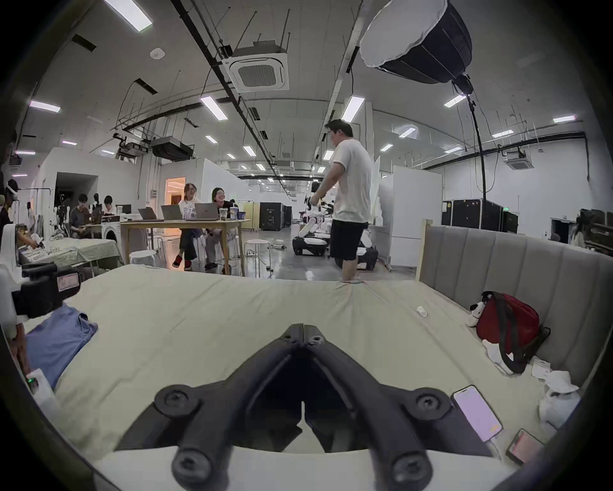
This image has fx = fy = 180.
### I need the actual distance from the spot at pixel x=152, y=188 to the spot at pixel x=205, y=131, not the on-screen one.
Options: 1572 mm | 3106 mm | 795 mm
3106 mm

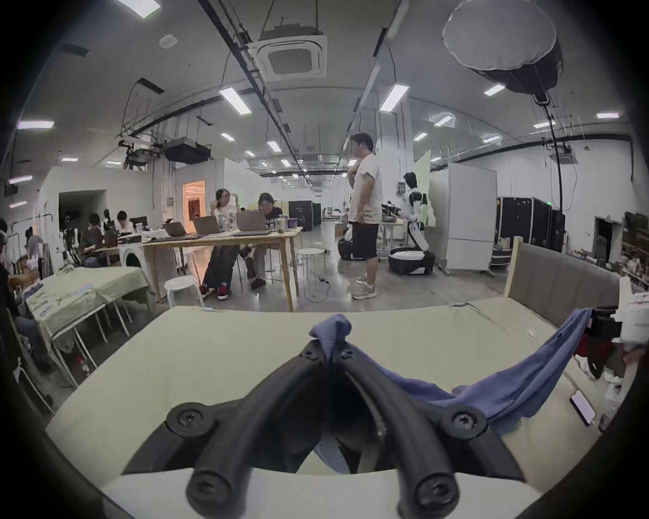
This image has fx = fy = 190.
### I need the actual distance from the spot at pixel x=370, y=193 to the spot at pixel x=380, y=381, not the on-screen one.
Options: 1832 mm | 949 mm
1832 mm

